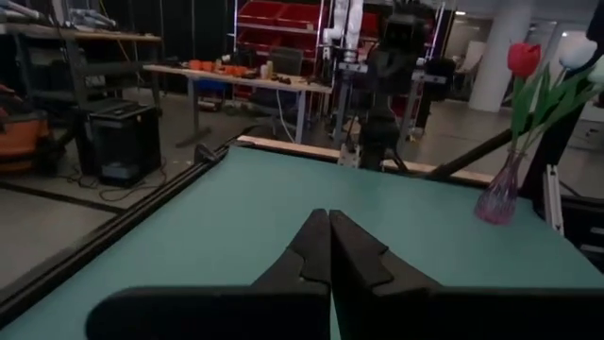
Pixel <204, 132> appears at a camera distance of 12 ft.
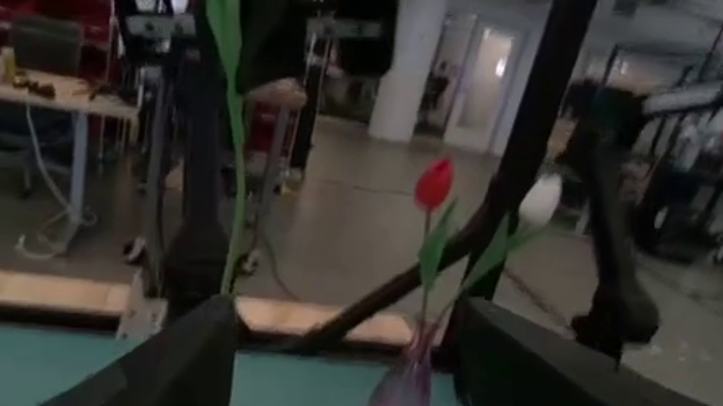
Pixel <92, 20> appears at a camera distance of 12 ft.
